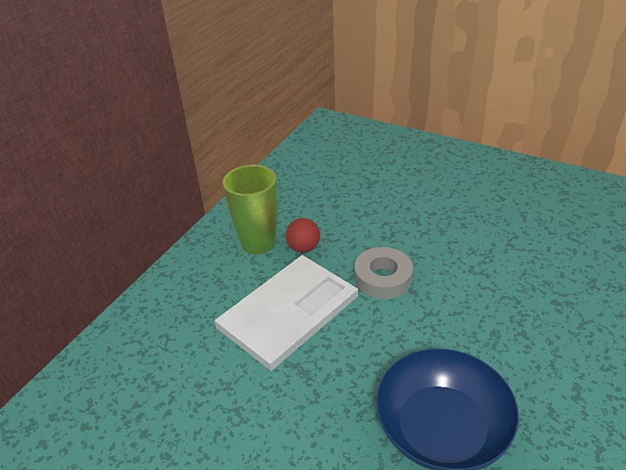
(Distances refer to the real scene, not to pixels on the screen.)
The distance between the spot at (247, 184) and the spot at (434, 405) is 33.9 cm.
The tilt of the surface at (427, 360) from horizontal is 63°.
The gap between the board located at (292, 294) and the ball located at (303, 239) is 0.6 cm.
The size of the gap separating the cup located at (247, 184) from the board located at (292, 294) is 4.4 cm.
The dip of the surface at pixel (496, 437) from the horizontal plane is 42°.
